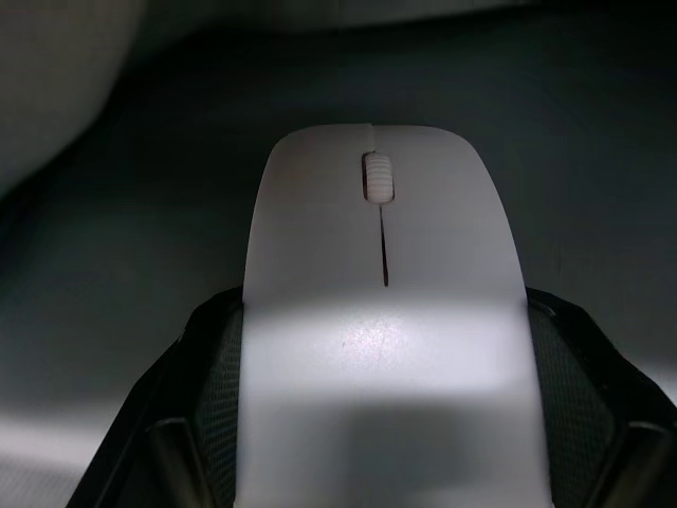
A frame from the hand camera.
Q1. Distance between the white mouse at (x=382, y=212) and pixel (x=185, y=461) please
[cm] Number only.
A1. 6

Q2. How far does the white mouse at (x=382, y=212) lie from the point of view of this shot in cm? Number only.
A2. 9

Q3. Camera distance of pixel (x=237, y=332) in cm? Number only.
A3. 8

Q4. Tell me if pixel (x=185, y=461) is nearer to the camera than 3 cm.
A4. nope

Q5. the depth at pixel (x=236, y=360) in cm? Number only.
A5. 8

